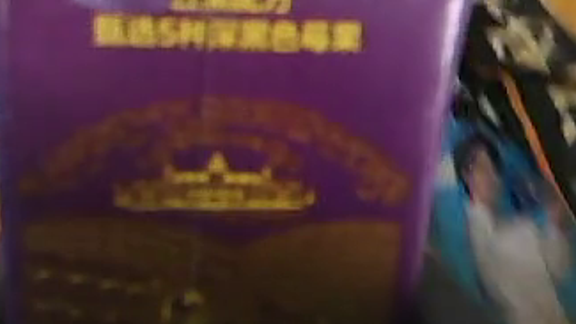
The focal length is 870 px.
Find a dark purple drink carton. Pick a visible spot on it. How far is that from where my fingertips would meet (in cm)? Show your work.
Where the fingertips would meet: at (208, 289), depth ≈ 12.0 cm
Dark purple drink carton: at (224, 62), depth ≈ 7.8 cm
Ahead = object depth − fingertip depth = 7.8 − 12.0 = -4.2 cm
Right of the fingertips ≈ 0.2 cm
Down from the fingertips ≈ -3.1 cm
Total distance = √(ahead² + right² + down²) = √((-4.2)² + 0.2² + (-3.1)²) = 5.2 cm
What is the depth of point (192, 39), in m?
0.08
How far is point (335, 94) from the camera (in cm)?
8.0
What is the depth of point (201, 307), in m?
0.09
